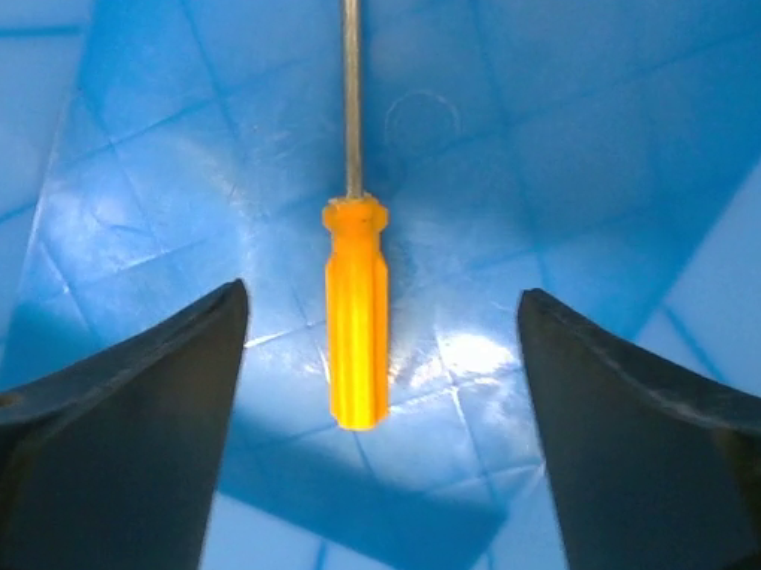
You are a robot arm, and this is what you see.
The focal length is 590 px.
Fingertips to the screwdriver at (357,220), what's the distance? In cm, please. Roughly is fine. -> approximately 2 centimeters
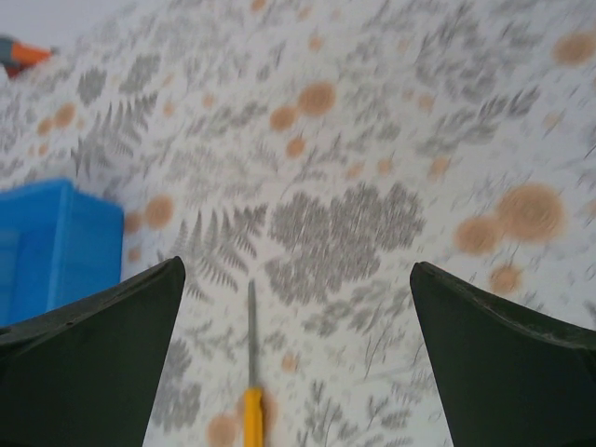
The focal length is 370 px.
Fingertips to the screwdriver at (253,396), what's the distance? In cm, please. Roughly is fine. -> approximately 22 centimeters
